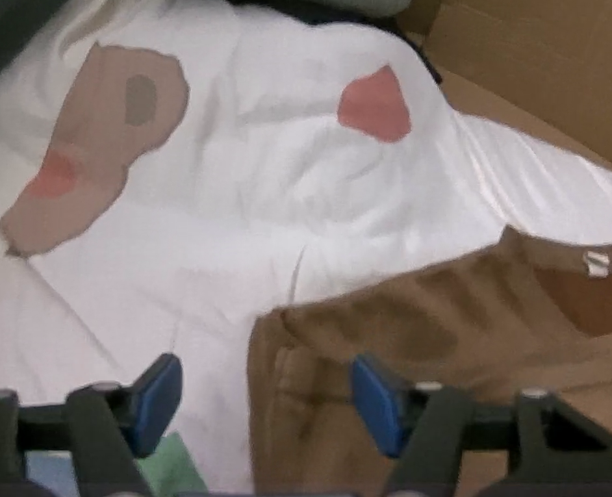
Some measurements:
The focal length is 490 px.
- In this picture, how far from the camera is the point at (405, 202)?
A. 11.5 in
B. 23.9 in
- A. 11.5 in
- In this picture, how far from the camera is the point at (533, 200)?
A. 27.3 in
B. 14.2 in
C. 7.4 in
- B. 14.2 in
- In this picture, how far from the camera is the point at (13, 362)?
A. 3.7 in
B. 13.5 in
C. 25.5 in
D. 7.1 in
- D. 7.1 in
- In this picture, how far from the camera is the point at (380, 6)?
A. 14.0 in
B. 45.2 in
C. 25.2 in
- A. 14.0 in
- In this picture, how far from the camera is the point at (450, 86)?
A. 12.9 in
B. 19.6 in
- B. 19.6 in
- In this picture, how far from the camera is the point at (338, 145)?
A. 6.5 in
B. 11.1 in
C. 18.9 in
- B. 11.1 in
